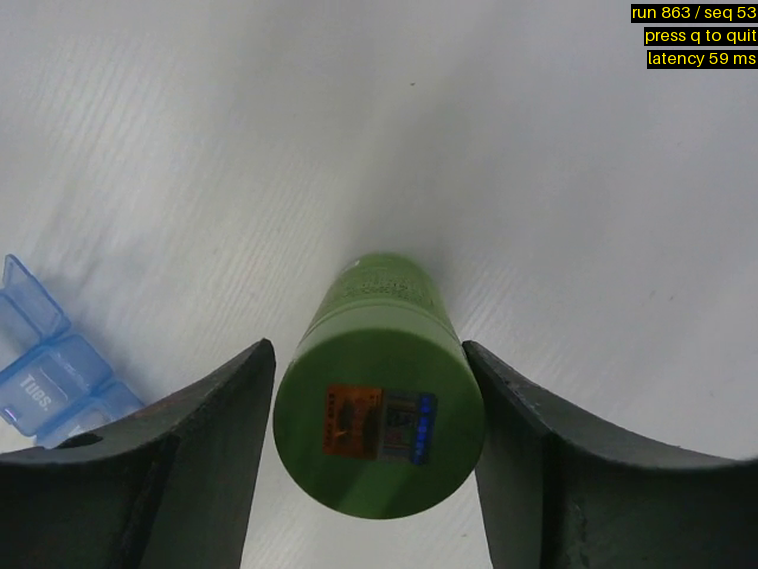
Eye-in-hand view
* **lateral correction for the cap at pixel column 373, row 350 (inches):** right 0.1
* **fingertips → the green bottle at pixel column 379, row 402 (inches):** 1.8
